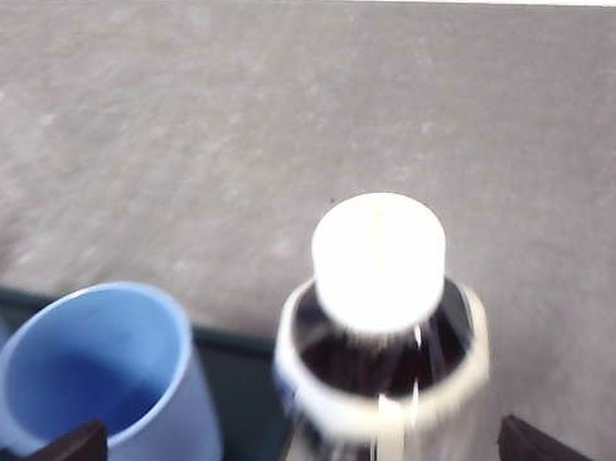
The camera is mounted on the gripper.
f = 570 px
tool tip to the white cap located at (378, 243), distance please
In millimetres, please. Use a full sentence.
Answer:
From the end effector fingertips to the white cap located at (378, 243) it is 47 millimetres.
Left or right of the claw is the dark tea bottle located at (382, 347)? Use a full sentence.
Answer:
The lateral correction needed for the dark tea bottle located at (382, 347) is to the right.
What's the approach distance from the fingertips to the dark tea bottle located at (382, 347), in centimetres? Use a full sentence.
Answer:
The forward distance from the fingertips along the gripper's axis to the dark tea bottle located at (382, 347) is 2.4 centimetres.
